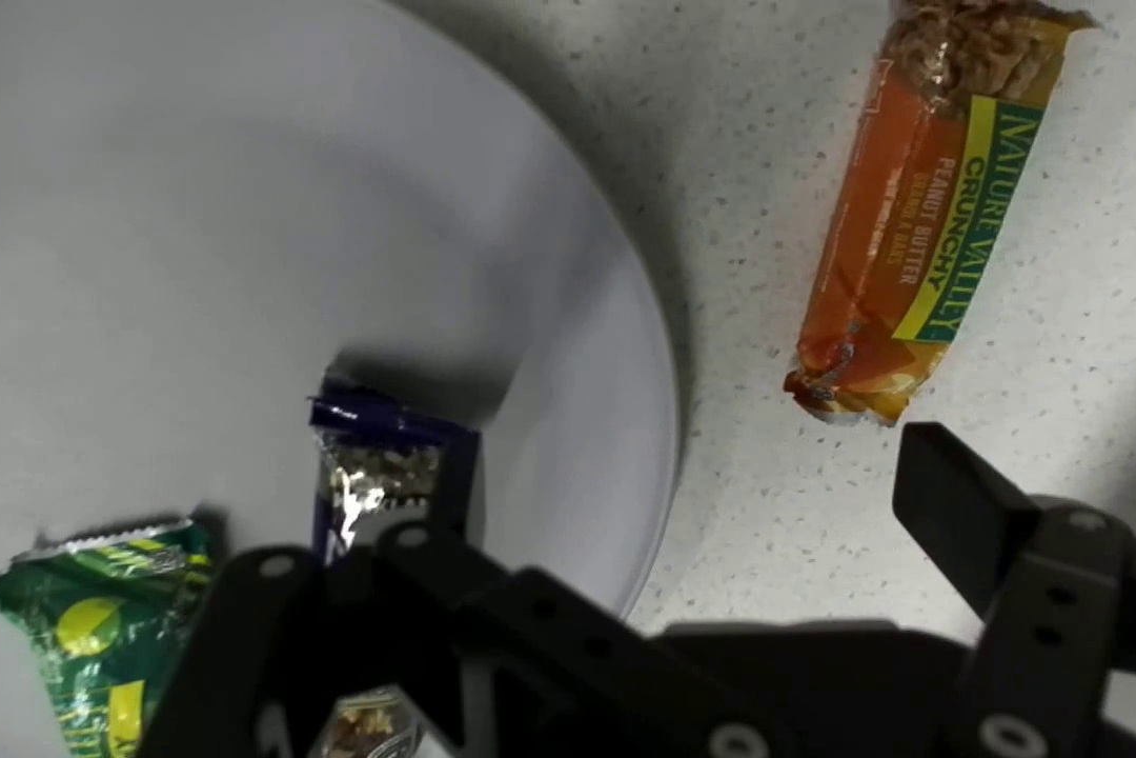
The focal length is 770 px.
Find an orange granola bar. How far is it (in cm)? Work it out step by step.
Location: (918, 222)
Opposite edges: (847, 167), (996, 235)
Size in pixels = √((996 - 847)² + (235 - 167)²) = 164 px
True size ≈ 4.5 cm
Depth = focal length · true size / size in pixels = 770 · 4.5 / 164 = 21.1 cm
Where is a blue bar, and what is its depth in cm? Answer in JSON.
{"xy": [382, 462], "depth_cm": 20.5}
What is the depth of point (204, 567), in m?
0.21
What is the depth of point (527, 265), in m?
0.20
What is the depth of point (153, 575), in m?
0.20
